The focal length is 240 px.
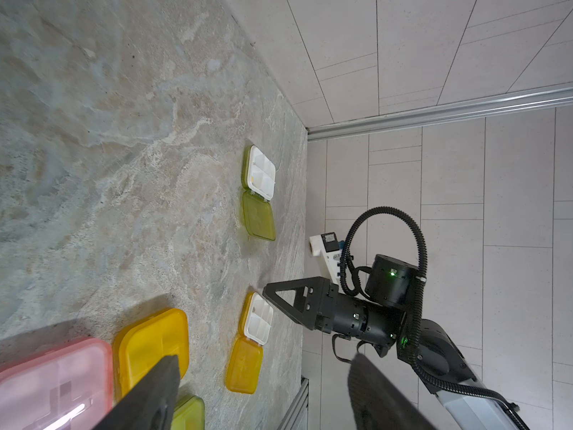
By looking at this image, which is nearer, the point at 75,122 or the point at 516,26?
the point at 75,122

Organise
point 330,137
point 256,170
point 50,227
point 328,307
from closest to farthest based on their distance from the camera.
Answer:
point 50,227
point 328,307
point 256,170
point 330,137

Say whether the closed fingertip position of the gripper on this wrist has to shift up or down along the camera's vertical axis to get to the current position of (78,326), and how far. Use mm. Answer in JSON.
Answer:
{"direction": "down", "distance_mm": 21}

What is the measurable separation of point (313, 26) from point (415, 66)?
231 mm

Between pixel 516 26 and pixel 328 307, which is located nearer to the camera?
pixel 328 307

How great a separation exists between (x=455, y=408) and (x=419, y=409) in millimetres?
394

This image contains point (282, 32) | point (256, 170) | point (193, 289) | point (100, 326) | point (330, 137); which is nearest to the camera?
point (100, 326)

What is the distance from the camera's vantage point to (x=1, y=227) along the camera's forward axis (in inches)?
4.80

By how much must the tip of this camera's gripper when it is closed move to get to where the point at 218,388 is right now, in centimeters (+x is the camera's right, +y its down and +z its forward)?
(-8.4, 16.9, 21.9)

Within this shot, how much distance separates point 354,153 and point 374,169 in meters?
0.073

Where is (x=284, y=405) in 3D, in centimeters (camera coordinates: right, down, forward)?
(-0.6, 42.5, 55.7)

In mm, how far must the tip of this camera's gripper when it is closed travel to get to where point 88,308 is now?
157

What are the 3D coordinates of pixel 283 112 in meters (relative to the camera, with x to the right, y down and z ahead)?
(-0.011, -0.211, 0.544)

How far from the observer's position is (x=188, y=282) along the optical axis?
0.861ft

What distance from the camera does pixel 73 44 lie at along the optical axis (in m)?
0.161

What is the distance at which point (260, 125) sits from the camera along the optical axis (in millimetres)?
441

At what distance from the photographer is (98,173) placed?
6.83 inches

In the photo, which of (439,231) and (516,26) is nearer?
(516,26)

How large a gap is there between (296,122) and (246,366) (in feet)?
1.720

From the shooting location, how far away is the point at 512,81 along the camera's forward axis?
0.560 m

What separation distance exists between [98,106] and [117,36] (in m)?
0.062

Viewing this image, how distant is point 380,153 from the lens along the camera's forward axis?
710mm

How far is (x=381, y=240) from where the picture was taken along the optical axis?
701mm

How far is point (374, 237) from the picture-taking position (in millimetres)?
708

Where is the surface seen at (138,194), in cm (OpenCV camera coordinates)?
(-13.4, -1.7, 20.6)

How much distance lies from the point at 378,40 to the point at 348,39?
0.163 feet

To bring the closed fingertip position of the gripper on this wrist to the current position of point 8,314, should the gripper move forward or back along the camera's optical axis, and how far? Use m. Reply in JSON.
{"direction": "forward", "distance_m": 0.030}
